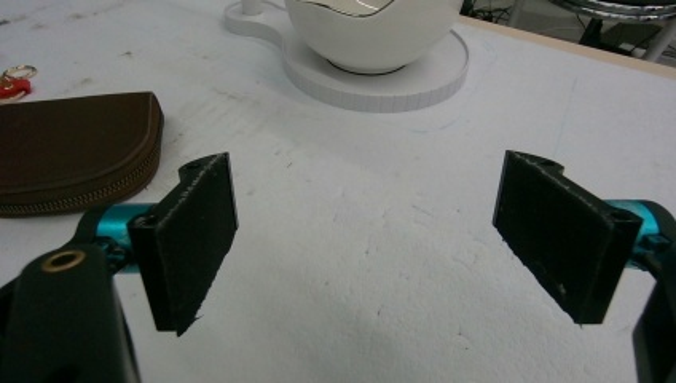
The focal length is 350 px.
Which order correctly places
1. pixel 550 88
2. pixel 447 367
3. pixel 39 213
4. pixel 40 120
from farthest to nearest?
pixel 550 88 > pixel 40 120 > pixel 39 213 > pixel 447 367

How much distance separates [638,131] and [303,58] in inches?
10.47

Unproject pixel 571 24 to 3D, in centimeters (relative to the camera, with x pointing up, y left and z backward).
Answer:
(90.8, -127.8, -187.7)

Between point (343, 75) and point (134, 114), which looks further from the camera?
point (343, 75)

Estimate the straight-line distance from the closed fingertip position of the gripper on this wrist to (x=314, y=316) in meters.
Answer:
0.07

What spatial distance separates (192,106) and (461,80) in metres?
0.22

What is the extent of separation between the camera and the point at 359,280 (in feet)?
0.57

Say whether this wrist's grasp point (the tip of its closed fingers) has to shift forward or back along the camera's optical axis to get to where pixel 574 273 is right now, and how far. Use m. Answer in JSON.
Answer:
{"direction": "back", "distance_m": 0.033}

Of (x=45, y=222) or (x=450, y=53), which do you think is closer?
(x=45, y=222)

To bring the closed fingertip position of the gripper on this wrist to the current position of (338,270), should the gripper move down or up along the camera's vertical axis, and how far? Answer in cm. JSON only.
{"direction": "down", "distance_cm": 3.4}

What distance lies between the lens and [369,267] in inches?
6.99

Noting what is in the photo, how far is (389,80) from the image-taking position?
0.897ft

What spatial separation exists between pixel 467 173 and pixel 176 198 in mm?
190

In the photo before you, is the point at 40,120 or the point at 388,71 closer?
the point at 40,120

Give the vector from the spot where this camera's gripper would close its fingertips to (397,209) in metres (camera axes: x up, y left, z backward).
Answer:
(-0.004, -0.026, -0.091)

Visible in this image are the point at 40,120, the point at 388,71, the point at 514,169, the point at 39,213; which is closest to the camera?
the point at 514,169

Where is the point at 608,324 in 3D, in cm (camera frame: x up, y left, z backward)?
(-6.2, -12.6, -16.0)

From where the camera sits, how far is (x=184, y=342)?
0.15 metres

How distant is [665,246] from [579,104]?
10.05 inches

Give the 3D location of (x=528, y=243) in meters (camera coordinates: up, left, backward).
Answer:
(-0.014, -0.052, -0.095)

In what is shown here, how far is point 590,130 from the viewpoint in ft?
0.84

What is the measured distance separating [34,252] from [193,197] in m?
0.16

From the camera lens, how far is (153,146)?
209 millimetres

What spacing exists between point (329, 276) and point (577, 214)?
118 mm

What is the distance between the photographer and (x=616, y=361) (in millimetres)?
149

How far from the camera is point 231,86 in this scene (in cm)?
28.6

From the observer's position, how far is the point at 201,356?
147 millimetres
